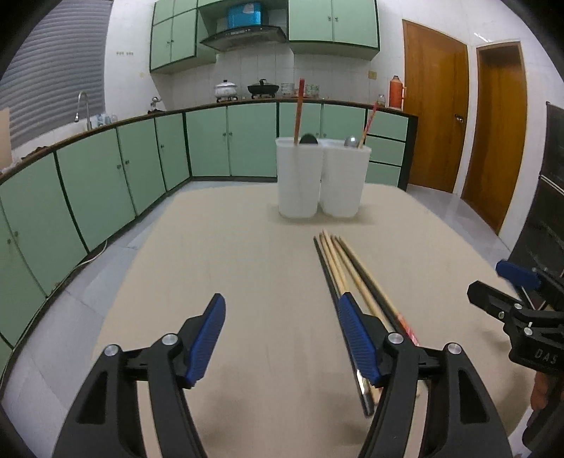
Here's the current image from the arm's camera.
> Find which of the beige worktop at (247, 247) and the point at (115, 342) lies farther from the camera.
The beige worktop at (247, 247)
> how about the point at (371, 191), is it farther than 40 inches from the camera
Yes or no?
No
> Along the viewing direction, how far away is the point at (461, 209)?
Approximately 67.5 inches
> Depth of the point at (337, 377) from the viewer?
Approximately 5.7 inches
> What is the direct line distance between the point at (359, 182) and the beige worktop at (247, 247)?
Approximately 8.3 inches
